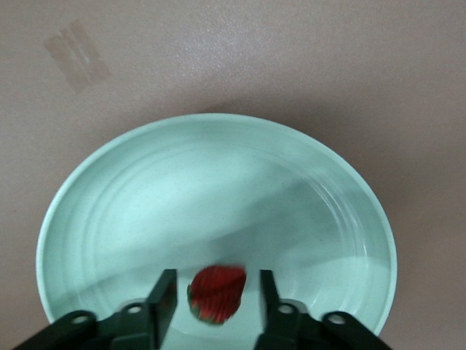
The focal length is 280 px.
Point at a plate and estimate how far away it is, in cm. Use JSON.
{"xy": [218, 175], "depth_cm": 15.9}
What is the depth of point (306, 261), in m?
0.17
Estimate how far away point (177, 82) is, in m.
0.15
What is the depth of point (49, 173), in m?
0.16
